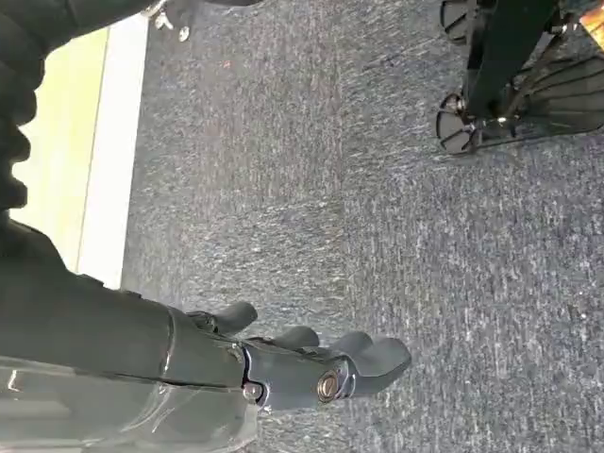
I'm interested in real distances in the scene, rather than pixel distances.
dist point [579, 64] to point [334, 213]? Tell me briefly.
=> distance from point [579, 64] to point [334, 213] is roughly 40.0 cm
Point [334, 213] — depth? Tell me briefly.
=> The z-distance from the camera to point [334, 213] is 71.2 cm.
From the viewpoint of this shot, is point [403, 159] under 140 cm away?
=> yes
